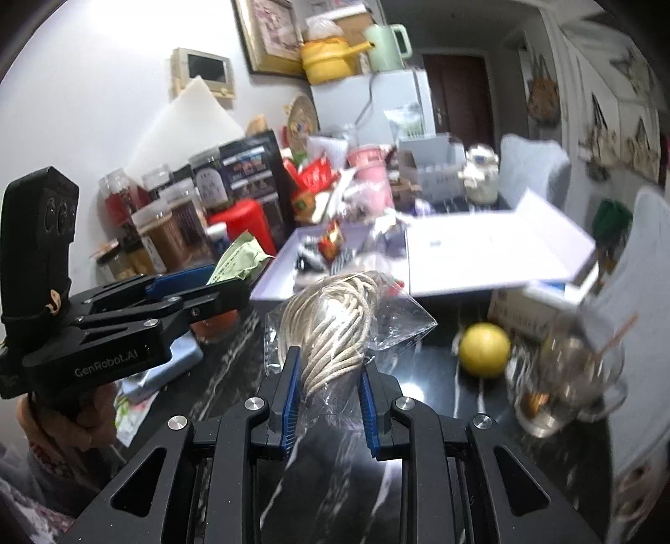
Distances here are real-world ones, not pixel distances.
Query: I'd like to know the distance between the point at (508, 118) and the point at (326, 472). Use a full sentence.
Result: In the real scene, the point at (508, 118) and the point at (326, 472) are separated by 149.2 inches, point to point.
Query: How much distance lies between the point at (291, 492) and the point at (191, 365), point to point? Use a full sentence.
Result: A straight line from the point at (291, 492) to the point at (191, 365) would be 9.5 inches long.
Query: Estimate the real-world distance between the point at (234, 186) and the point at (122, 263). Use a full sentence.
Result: The point at (122, 263) lies at a distance from the point at (234, 186) of about 10.5 inches.
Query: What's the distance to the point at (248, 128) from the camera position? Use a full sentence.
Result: The point at (248, 128) is at a depth of 18.1 inches.
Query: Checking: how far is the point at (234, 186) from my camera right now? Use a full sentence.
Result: The camera depth at the point at (234, 186) is 18.3 inches.
